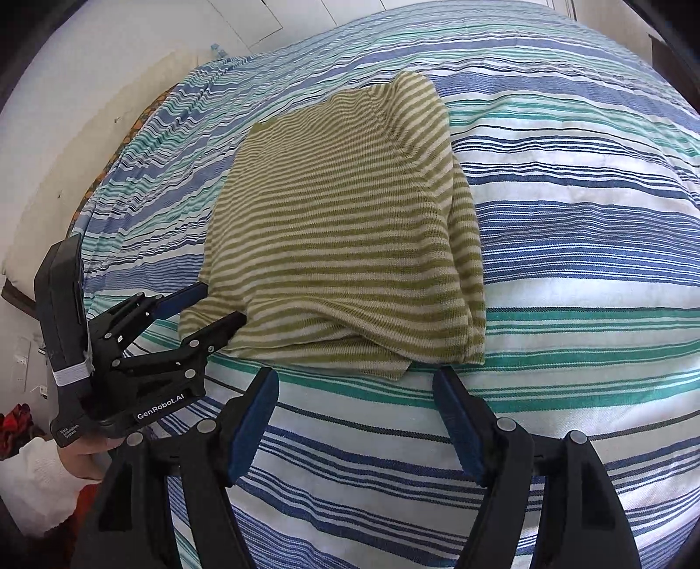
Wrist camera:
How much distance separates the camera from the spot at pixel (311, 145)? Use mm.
About 197 mm from the camera.

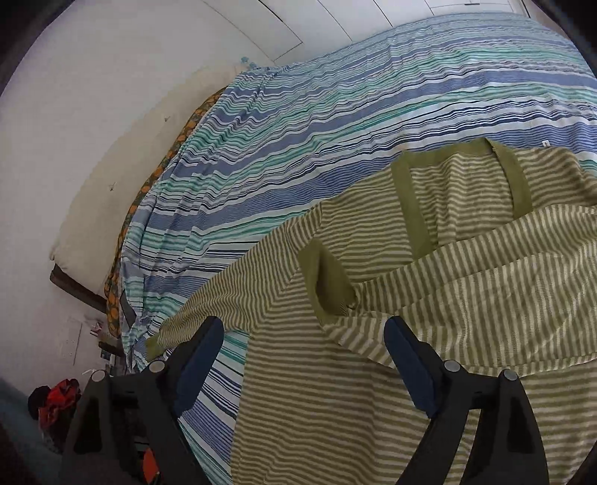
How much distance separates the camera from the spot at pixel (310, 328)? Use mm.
About 221 mm from the camera.

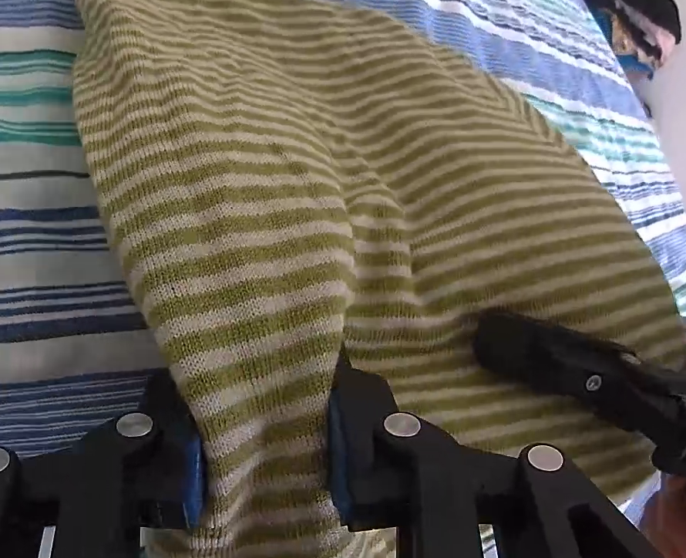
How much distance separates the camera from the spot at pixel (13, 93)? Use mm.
About 137 mm from the camera.

